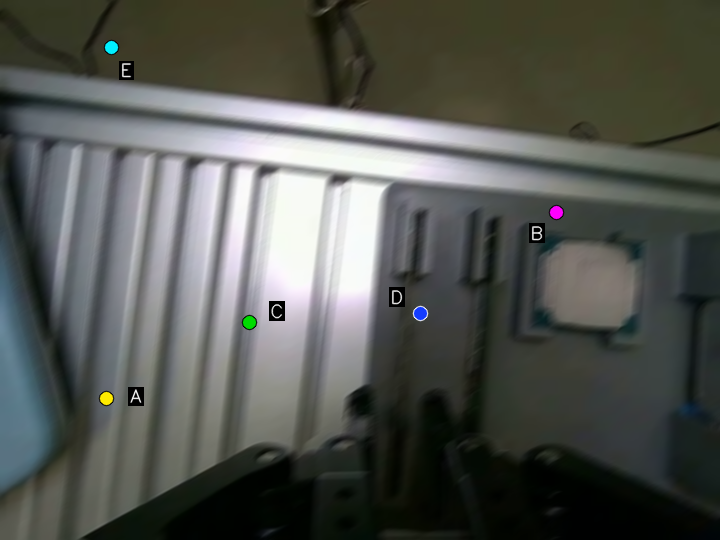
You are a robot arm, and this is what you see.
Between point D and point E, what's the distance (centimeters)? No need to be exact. 122 centimetres.
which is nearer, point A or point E Point A.
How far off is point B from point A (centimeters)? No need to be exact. 26 centimetres.
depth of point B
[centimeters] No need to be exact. 23 centimetres.
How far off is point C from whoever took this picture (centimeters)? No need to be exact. 24 centimetres.
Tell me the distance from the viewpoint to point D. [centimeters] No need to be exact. 23 centimetres.
